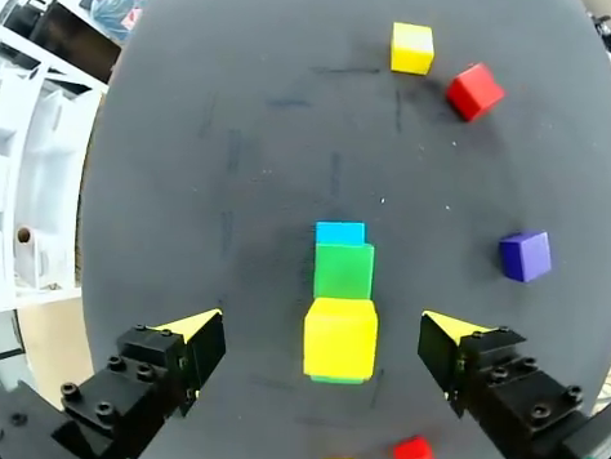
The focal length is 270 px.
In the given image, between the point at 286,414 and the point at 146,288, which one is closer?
the point at 286,414

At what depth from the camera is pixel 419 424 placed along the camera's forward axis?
181 mm

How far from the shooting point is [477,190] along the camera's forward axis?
176 mm

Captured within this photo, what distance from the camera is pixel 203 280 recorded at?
8.49 inches

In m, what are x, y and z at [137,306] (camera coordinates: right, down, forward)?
(-0.171, 0.079, 0.230)

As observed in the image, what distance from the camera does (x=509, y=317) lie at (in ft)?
0.554

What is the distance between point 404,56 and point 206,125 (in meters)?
0.174

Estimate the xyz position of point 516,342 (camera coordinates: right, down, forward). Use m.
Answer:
(0.064, 0.036, 0.059)

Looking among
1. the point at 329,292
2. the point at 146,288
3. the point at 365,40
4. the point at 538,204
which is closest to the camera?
the point at 329,292

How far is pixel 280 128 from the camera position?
204 mm

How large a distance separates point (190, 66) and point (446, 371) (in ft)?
1.019

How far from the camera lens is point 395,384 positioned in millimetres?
186

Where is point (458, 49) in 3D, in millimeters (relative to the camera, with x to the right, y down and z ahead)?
(136, -162, 176)

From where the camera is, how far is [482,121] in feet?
0.572

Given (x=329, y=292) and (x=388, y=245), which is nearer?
(x=329, y=292)

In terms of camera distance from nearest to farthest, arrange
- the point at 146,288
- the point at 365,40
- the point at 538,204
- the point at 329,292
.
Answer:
the point at 329,292 → the point at 538,204 → the point at 365,40 → the point at 146,288

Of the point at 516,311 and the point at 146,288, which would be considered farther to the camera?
the point at 146,288

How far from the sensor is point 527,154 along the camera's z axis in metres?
0.166

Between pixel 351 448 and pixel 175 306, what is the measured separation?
0.210 metres

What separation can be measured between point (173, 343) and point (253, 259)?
139 millimetres

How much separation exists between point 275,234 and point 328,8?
0.725 feet

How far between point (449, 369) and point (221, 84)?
262 millimetres

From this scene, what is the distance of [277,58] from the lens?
20.6 centimetres
